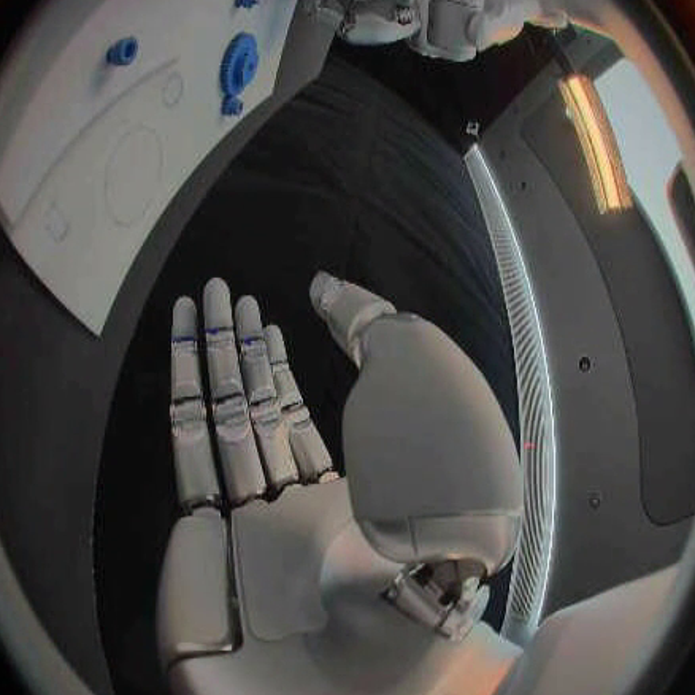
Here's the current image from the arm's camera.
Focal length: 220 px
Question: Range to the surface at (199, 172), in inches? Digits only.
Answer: 7.2

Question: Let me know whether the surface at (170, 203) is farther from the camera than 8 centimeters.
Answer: Yes

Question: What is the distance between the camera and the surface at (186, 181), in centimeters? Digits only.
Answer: 16.6

